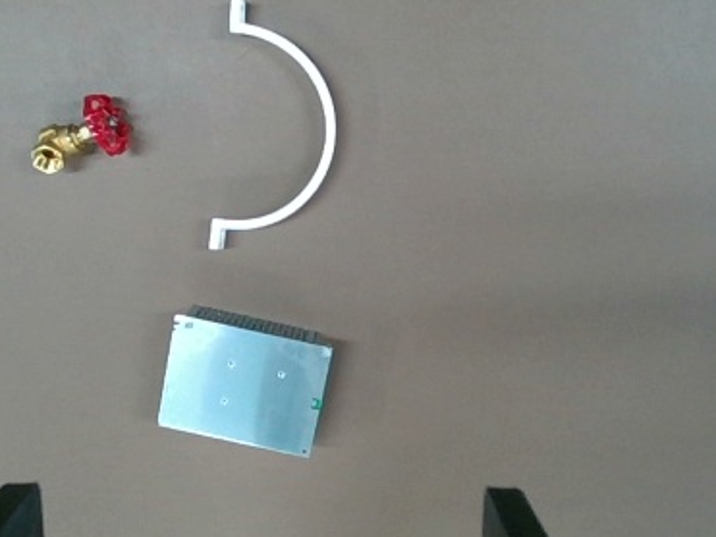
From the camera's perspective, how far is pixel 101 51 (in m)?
0.59

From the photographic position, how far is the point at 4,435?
655 millimetres

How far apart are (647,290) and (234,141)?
1.186 feet

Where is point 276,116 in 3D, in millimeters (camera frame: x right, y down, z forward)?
(-66, -123, 602)

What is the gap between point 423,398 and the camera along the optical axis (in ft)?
2.13

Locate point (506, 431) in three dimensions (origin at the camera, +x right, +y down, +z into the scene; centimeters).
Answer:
(12.6, 13.9, 65.5)

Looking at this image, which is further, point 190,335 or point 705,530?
point 705,530

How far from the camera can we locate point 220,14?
58.6 cm

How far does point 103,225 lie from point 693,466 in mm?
545

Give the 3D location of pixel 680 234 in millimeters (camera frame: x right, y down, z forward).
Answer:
(261, -28, 623)

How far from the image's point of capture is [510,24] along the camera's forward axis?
0.59m

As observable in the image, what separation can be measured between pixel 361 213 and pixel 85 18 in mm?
275

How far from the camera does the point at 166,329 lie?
2.092 ft

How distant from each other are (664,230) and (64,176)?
49.7cm

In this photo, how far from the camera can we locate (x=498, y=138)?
0.61 metres

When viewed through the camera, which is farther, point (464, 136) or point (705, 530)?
point (705, 530)

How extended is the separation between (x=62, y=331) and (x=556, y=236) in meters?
0.43

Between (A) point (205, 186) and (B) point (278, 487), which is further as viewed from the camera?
(B) point (278, 487)

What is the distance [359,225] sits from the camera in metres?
0.62

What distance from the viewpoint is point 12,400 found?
0.65 m

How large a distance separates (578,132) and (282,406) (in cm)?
32.5
